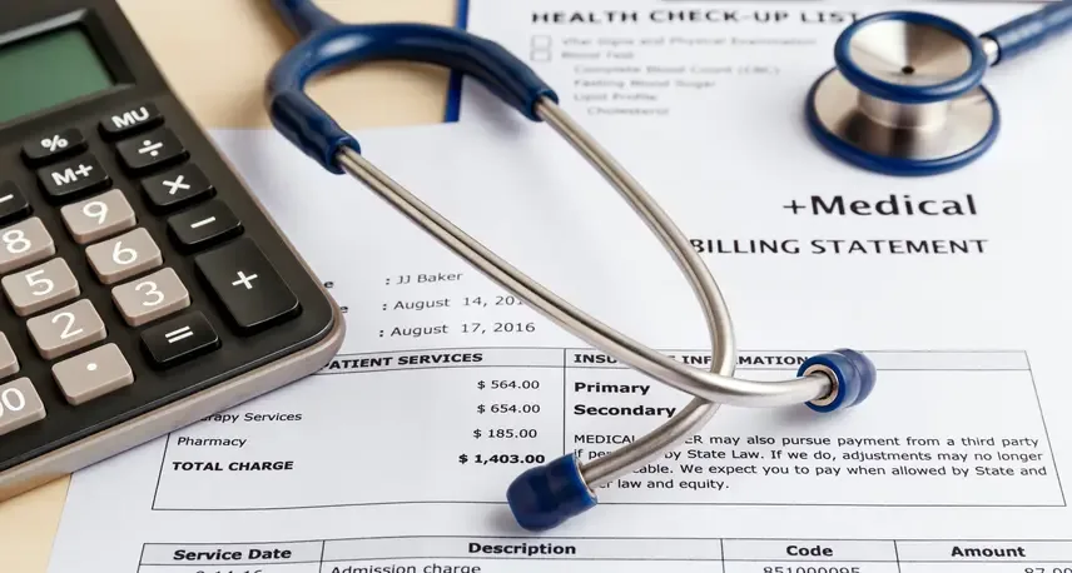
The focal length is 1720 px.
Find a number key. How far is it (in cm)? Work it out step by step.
Pixel: (67, 329)
Edges: (30, 337), (102, 320)
Span in the image = √((102 − 30)² + (337 − 320)²) = 74 px
True span ≈ 1.5 cm
Depth = focal length × true span / span in the image = 1720 × 1.5 / 74 = 34.9 cm
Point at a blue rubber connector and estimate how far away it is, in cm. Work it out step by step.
Pixel: (550, 494)
Edges: (511, 511), (584, 478)
Span in the image = √((584 − 511)² + (511 − 478)²) = 80 px
True span ≈ 1.6 cm
Depth = focal length × true span / span in the image = 1720 × 1.6 / 80 = 34.4 cm
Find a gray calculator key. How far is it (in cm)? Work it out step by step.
Pixel: (93, 374)
Edges: (56, 383), (129, 364)
Span in the image = √((129 − 56)² + (383 − 364)²) = 75 px
True span ≈ 1.5 cm
Depth = focal length × true span / span in the image = 1720 × 1.5 / 75 = 34.4 cm
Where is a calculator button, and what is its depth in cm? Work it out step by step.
Pixel: (247, 284)
Edges: (209, 252), (284, 318)
Span in the image = √((284 − 209)² + (318 − 252)²) = 100 px
True span ≈ 2.2 cm
Depth = focal length × true span / span in the image = 1720 × 2.2 / 100 = 37.8 cm
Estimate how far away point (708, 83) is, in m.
0.44
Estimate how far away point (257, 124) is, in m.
0.43
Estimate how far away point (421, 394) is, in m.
0.37
